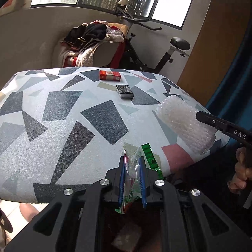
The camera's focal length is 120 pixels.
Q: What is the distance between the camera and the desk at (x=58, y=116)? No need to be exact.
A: approximately 26 centimeters
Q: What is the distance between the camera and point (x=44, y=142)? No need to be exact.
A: approximately 20 centimeters
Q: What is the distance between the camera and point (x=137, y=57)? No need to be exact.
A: approximately 116 centimeters
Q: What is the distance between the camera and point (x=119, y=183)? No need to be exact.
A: approximately 8 centimeters
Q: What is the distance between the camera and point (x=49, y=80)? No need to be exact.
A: approximately 38 centimeters
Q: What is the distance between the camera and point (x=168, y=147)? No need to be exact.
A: approximately 27 centimeters
